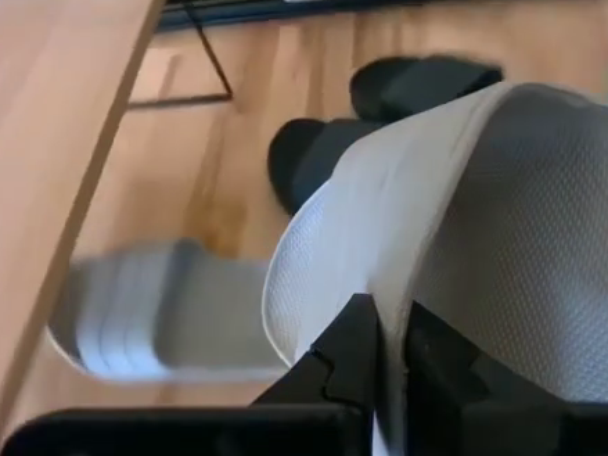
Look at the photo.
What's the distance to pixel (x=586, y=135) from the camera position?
13.8 centimeters
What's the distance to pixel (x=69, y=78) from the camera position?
31.6 centimeters
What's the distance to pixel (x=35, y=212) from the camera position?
26.9 centimeters
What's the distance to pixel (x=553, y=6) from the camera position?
49.3 centimeters
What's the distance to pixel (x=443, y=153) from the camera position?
9.7 centimeters
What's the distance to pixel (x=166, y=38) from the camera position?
59.9 centimeters
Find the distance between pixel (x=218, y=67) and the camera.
52.4 centimeters
